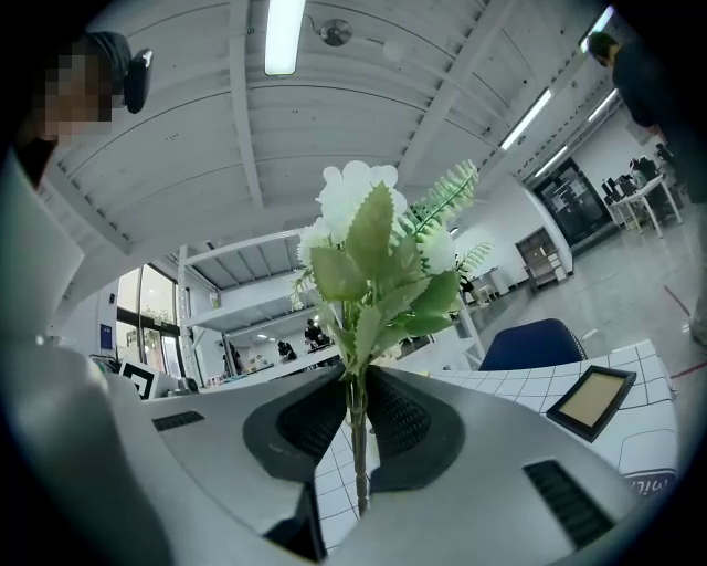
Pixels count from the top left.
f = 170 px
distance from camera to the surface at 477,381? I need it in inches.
16.4 inches

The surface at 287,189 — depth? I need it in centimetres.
182.3 centimetres

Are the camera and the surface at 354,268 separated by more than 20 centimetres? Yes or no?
No

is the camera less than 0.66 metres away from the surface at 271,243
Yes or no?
No

